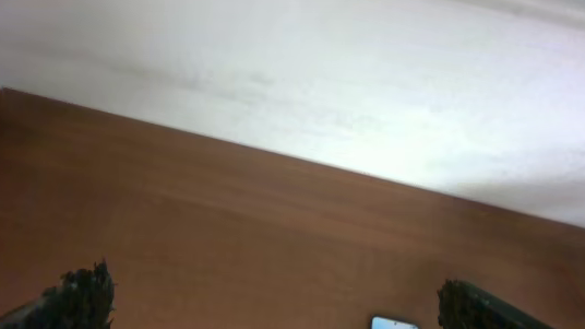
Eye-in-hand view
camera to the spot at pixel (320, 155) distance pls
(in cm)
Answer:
Estimated at 69 cm.
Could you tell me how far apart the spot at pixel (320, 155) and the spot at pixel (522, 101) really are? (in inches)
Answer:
Close to 13 in.
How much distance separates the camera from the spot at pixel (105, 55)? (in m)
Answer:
The camera is 0.59 m from the spot at pixel (105, 55).
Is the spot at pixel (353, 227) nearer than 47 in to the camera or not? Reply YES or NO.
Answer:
YES
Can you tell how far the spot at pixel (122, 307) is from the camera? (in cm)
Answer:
49 cm.
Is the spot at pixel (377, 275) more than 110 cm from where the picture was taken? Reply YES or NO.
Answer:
NO
